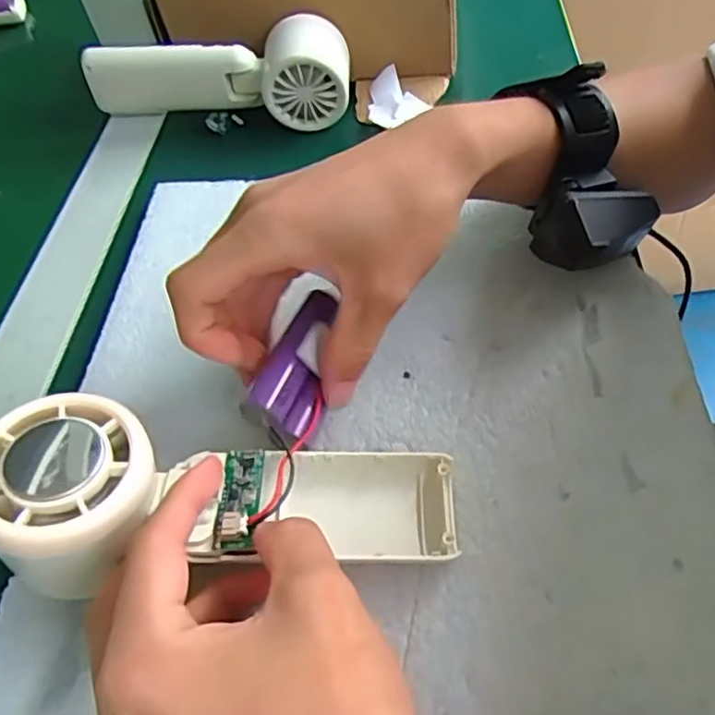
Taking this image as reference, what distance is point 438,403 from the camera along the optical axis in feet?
0.933

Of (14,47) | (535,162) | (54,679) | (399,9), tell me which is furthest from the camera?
(14,47)

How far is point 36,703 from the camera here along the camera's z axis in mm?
233

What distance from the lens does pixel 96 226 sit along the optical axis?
399 millimetres

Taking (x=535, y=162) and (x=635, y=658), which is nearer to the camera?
(x=635, y=658)

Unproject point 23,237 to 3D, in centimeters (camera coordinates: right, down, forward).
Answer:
(-37.1, -13.5, 74.8)

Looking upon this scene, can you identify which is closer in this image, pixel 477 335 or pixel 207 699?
pixel 207 699

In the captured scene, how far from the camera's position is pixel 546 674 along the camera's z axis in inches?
8.47

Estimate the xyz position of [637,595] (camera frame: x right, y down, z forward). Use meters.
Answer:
(0.101, 0.085, 0.227)

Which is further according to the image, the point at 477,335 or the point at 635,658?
the point at 477,335

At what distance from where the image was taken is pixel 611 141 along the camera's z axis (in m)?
0.290

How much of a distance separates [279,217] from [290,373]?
6.6 cm

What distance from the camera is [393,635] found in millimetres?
231

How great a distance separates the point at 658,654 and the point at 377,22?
39.2cm

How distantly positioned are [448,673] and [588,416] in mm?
117

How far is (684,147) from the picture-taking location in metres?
0.322

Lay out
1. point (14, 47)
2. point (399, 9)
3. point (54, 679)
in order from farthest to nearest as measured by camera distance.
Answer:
point (14, 47)
point (399, 9)
point (54, 679)

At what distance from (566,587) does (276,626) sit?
0.112 metres

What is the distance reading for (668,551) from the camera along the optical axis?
0.233 meters

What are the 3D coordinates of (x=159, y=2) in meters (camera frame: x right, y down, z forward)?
(-0.129, -0.233, 0.424)

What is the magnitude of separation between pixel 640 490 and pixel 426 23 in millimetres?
330

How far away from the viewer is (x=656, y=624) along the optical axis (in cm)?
22.1

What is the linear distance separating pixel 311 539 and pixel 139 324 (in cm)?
17.1
